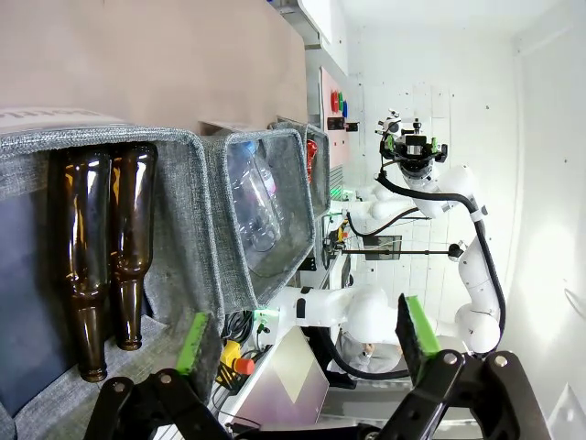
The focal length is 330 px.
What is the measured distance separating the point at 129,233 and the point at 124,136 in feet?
0.294

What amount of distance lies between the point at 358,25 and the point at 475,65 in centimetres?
121.2

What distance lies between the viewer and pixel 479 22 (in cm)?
225.1

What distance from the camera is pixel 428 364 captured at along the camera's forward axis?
9.5 centimetres

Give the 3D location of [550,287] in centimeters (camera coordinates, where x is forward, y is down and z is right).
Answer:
(212.4, 51.5, 213.0)

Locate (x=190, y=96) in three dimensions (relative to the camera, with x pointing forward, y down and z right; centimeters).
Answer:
(41.6, -17.5, -13.9)

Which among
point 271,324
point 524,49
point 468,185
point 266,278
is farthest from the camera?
point 524,49

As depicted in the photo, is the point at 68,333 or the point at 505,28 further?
the point at 505,28

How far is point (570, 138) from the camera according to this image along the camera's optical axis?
69.66 inches

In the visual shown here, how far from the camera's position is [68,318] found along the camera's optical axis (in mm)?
216

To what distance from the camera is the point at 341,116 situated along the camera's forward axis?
2065 millimetres

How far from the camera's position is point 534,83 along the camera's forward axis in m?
2.206

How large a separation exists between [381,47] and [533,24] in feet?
4.955

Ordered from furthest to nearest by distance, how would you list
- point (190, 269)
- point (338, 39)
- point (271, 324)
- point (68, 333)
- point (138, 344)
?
1. point (338, 39)
2. point (271, 324)
3. point (190, 269)
4. point (138, 344)
5. point (68, 333)

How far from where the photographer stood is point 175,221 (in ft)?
1.077

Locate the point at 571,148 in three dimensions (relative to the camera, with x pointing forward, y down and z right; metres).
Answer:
(1.778, -0.560, 2.055)

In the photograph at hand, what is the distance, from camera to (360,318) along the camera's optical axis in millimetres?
818

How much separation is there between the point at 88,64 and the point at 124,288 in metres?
0.211

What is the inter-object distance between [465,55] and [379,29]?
2.869ft

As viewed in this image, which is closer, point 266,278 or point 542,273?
point 266,278

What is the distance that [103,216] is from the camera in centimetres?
22.6

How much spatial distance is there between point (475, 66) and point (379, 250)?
2.016m

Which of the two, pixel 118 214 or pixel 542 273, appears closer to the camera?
pixel 118 214
